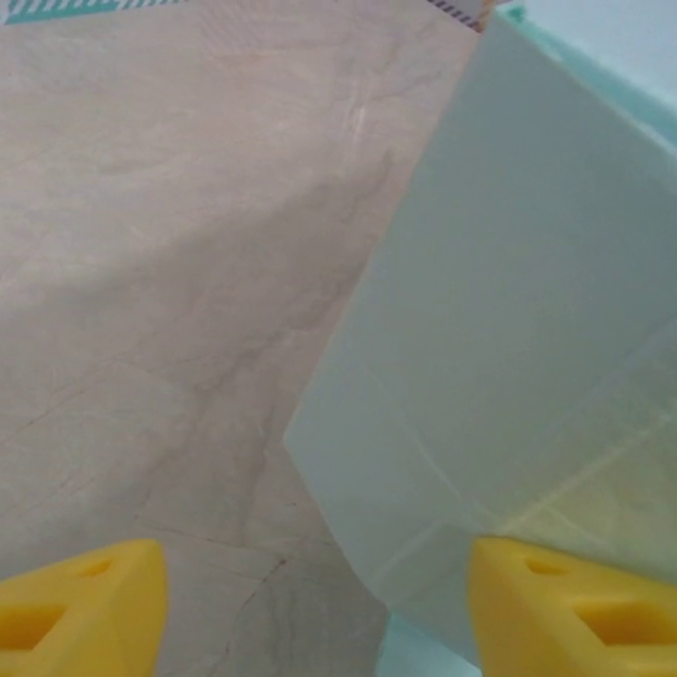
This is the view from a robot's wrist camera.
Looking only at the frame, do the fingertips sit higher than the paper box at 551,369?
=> no
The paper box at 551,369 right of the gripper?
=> yes
